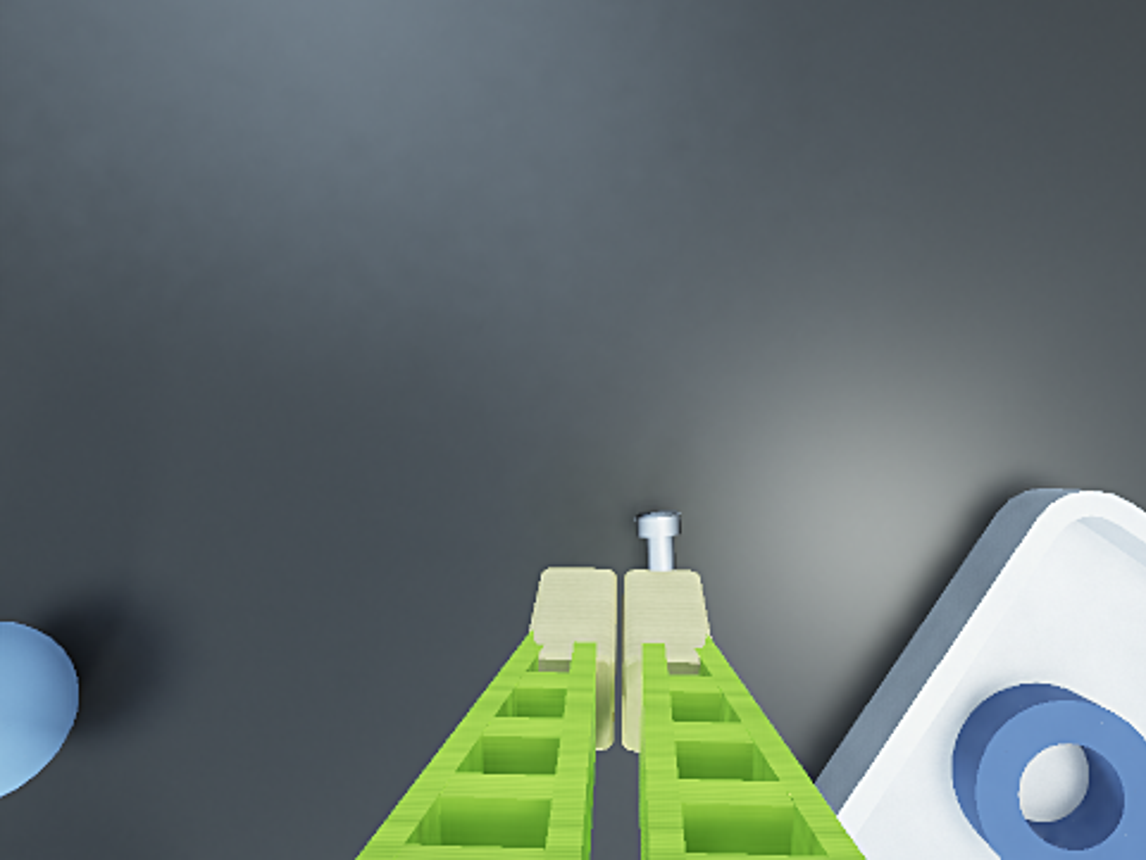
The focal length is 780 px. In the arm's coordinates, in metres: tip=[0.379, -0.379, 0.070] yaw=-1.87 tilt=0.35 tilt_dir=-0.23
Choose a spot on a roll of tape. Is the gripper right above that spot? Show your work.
Roll of tape: at (1109, 801)
Where the gripper would land: (632, 520)
Offset right in the image ~ 0.153 m
Offset up in the image ~ -0.083 m
Image right, in the arm's axes = (cos(yaw), sin(yaw)) = (cos(-1.87), sin(-1.87)) = (-0.295, -0.956)
Image up, in the arm's axes = (-sin(yaw), cos(yaw)) = (0.956, -0.295)
Move = offset right * image right + offset up * image up = 0.153 * (-0.295, -0.956) + (-0.083) * (0.956, -0.295) = (-0.124, -0.122) m
Target = tip + move = (0.379, -0.379) + (-0.124, -0.122) = (0.255, -0.501) m
Length of the move = sqrt((-0.124)**2 + (-0.122)**2) = 0.174 m
Lined up (within 0.02 m)? 0.174 >= 0.02, so no
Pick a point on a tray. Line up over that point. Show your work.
Tray: at (1070, 632)
Where the gripper would land: (632, 520)
Offset right in the image ~ 0.148 m
Offset up in the image ~ -0.033 m
Image right, in the arm's axes = (cos(yaw), sin(yaw)) = (cos(-1.87), sin(-1.87)) = (-0.295, -0.956)
Image up, in the arm's axes = (-sin(yaw), cos(yaw)) = (0.956, -0.295)
Move = offset right * image right + offset up * image up = 0.148 * (-0.295, -0.956) + (-0.033) * (0.956, -0.295) = (-0.075, -0.132) m
Target = tip + move = (0.379, -0.379) + (-0.075, -0.132) = (0.304, -0.511) m
Length of the move = sqrt((-0.075)**2 + (-0.132)**2) = 0.152 m
Lined up before moving (within 0.02 m)? 0.152 >= 0.02, so no
